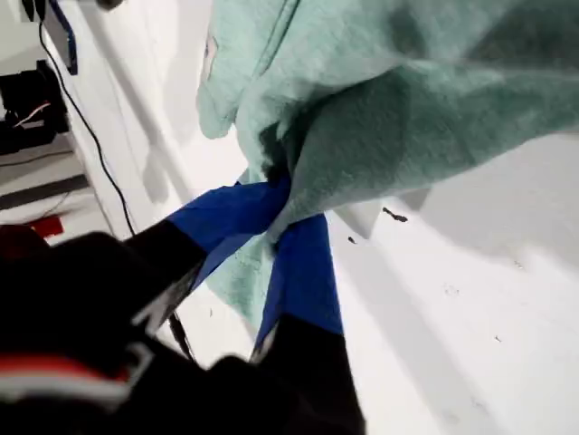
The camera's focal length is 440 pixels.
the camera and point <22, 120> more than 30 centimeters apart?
yes
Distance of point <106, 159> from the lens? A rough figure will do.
57 centimeters
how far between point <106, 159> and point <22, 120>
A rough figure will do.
16 centimeters
